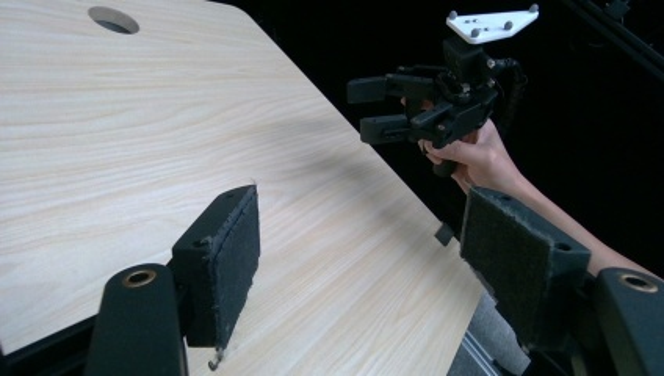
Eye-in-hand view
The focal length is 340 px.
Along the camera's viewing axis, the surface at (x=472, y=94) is 12 inches out.
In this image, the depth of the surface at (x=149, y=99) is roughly 13 inches.
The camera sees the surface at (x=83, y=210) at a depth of 9 inches.
